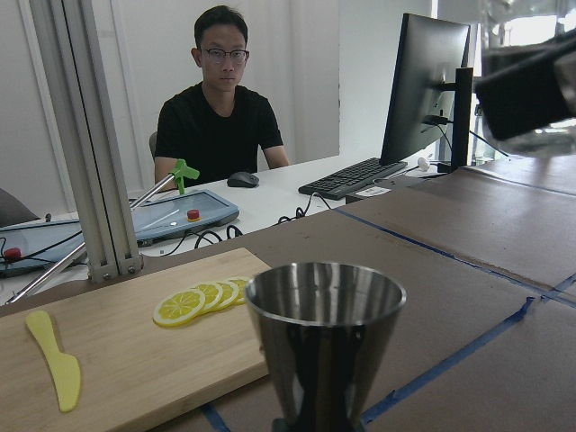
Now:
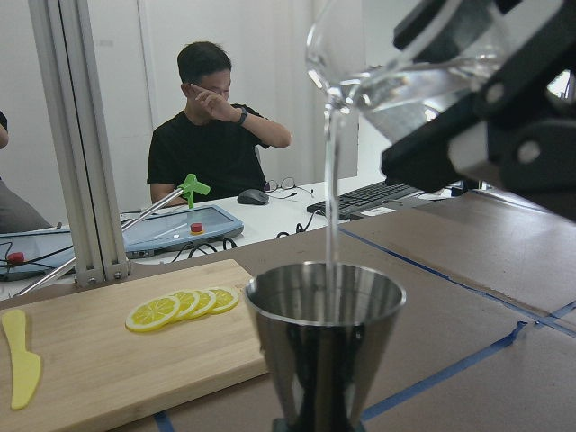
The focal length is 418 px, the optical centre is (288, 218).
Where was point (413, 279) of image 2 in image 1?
[421, 260]
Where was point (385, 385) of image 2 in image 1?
[413, 365]
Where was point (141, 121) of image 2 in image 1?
[118, 103]
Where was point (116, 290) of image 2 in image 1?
[134, 285]
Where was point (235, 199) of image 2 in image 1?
[225, 182]
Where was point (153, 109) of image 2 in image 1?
[128, 89]
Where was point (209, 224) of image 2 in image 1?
[203, 210]
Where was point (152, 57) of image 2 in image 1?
[125, 35]
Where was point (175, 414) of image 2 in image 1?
[220, 405]
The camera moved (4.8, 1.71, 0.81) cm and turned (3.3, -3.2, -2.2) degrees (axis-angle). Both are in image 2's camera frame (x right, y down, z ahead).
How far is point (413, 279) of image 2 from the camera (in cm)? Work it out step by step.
Match in image 1: (421, 260)
Lens distortion: small
Corrected for the turn = (421, 260) rotated by (-3.3, 3.2, 2.2) degrees = (446, 291)
Parallax in x = 446 - 413 = 33 px
Pixels from centre = 446 - 288 = 158 px
Depth = (focal length * move right - pixels from centre * move ahead) / parallax = (418 * 4.8 - 158 * 0.81) / 33 = (2006.4 - 127.98) / 33 = 1878.42 / 33 = 56.9 cm
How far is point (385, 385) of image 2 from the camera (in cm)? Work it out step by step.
Match in image 1: (413, 365)
Lens distortion: small
Corrected for the turn = (413, 365) rotated by (-3.3, 3.2, 2.2) degrees = (436, 401)
Parallax in x = 436 - 385 = 51 px
Pixels from centre = 436 - 288 = 148 px
Depth = (focal length * move right - pixels from centre * move ahead) / parallax = (418 * 4.8 - 148 * 0.81) / 51 = (2006.4 - 119.88) / 51 = 1886.52 / 51 = 37.0 cm
